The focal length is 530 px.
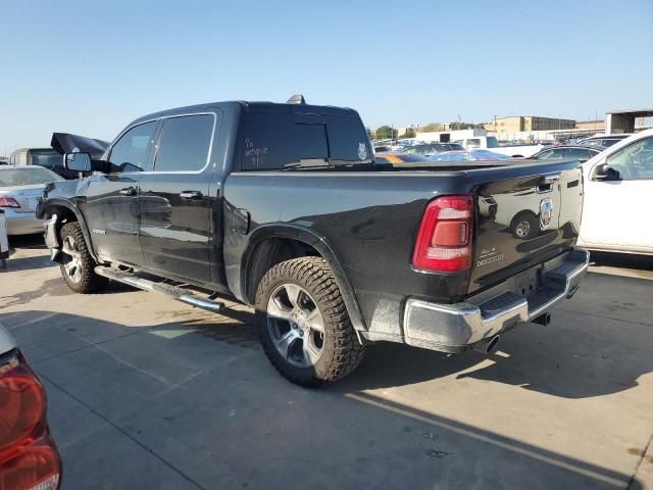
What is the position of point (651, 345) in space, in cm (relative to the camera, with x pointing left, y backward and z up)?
(-260, -422, -80)

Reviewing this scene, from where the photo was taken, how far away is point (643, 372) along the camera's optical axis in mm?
3762

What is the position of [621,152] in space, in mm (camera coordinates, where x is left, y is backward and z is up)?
(-3554, -6348, 1111)

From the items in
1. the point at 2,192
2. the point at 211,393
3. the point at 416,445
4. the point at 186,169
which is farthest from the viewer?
the point at 2,192

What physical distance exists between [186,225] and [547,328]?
3.22 m

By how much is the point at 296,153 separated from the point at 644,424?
9.89 ft

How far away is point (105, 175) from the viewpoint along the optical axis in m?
5.25

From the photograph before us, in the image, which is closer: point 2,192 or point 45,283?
point 45,283

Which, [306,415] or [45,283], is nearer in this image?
[306,415]

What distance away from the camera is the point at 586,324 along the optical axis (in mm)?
4738

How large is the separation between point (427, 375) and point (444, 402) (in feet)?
1.35

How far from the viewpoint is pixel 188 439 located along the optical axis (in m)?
3.00

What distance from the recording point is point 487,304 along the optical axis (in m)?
2.88

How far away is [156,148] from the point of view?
4660 mm

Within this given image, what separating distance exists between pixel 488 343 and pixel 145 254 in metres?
3.19

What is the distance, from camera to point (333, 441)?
2.95 m

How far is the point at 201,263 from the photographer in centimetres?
413

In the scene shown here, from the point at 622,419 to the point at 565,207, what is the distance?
1.40 m

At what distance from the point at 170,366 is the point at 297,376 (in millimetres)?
1071

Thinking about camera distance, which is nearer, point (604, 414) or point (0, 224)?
point (604, 414)

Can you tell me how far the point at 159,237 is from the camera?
448cm

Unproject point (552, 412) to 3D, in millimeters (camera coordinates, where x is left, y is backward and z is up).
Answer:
(-1374, -3207, -1020)

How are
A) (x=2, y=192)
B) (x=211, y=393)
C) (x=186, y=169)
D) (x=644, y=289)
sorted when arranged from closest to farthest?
(x=211, y=393) → (x=186, y=169) → (x=644, y=289) → (x=2, y=192)
